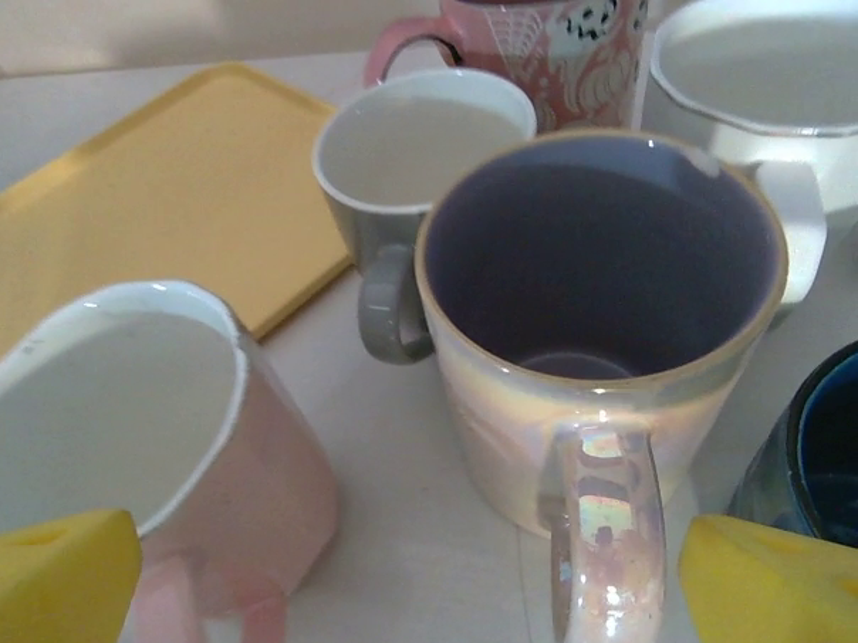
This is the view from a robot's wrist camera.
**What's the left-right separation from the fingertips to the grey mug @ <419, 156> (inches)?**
Right by 0.2 inches.

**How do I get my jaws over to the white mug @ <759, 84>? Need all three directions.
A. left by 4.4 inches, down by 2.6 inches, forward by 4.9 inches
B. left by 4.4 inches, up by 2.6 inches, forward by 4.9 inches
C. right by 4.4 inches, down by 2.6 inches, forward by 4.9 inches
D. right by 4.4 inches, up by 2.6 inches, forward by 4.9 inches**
D.

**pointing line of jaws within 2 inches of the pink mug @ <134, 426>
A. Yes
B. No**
B.

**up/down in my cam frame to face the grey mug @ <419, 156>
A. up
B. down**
A.

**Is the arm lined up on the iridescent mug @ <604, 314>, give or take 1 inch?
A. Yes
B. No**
B.

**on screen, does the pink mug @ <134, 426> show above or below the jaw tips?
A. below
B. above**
B.

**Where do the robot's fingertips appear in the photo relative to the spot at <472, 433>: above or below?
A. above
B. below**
B.

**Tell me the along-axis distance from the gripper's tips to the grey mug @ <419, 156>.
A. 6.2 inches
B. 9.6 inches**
A.

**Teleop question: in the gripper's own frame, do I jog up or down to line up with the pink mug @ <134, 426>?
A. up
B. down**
B.

